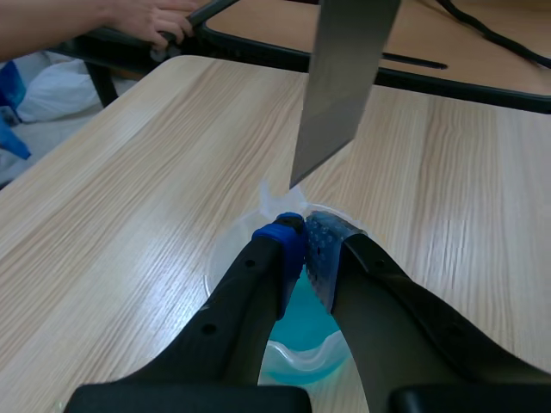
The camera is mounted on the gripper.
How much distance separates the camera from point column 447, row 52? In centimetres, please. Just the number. 53.0
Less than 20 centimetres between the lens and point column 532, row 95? no
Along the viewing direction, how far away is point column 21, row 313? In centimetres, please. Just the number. 25.9
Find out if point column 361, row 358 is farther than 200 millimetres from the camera no
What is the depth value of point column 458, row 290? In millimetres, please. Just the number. 268
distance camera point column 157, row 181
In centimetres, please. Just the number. 35.1
